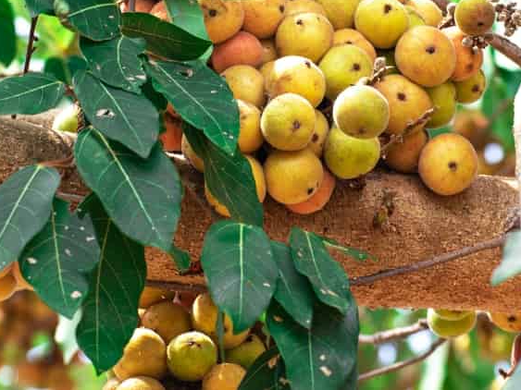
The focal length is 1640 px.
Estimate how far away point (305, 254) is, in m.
0.874
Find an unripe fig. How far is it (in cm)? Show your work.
Location: (448, 164)
Edges: (435, 192), (462, 136)
Apparent span = √((462 − 435)² + (192 − 136)²) = 62 px
Physical span ≈ 3.7 cm
Distance = focal length × physical span / apparent span = 1640 × 3.7 / 62 = 97.9 cm
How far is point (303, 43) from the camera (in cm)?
98.7
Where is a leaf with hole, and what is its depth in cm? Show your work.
Location: (132, 188)
Edges: (80, 133), (174, 232)
Apparent span = √((174 − 80)² + (232 − 133)²) = 137 px
Physical span ≈ 7.0 cm
Distance = focal length × physical span / apparent span = 1640 × 7.0 / 137 = 83.8 cm
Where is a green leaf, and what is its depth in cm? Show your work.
Location: (110, 291)
Edges: (99, 201), (106, 369)
Apparent span = √((106 − 99)² + (369 − 201)²) = 168 px
Physical span ≈ 8.8 cm
Distance = focal length × physical span / apparent span = 1640 × 8.8 / 168 = 85.9 cm
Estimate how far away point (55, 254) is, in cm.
82.6
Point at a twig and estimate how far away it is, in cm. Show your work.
Location: (427, 262)
Edges: (350, 284), (503, 241)
Apparent span = √((503 − 350)² + (284 − 241)²) = 159 px
Physical span ≈ 9.1 cm
Distance = focal length × physical span / apparent span = 1640 × 9.1 / 159 = 93.9 cm
